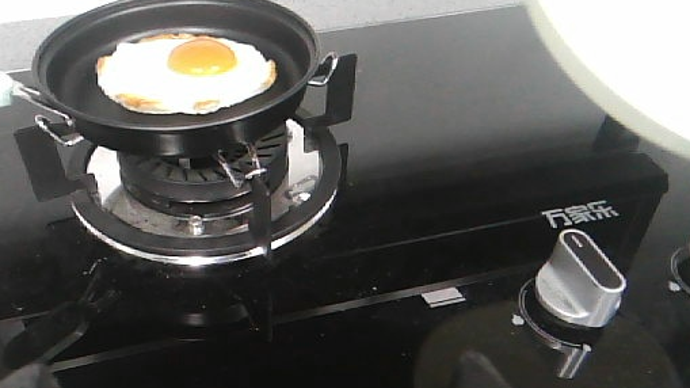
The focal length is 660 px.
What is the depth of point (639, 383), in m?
0.324
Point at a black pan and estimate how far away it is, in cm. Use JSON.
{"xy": [64, 63], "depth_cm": 40.1}
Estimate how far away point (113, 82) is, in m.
0.393
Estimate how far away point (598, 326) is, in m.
0.336
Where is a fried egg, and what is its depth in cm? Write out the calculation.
Position in the image: (170, 72)
Opposite edges: (96, 73), (275, 73)
Apparent size = 275 - 96 = 179 px
Physical size: about 10.7 cm
Distance from the camera = focal length * physical size / apparent size = 660 * 10.7 / 179 = 39.5 cm
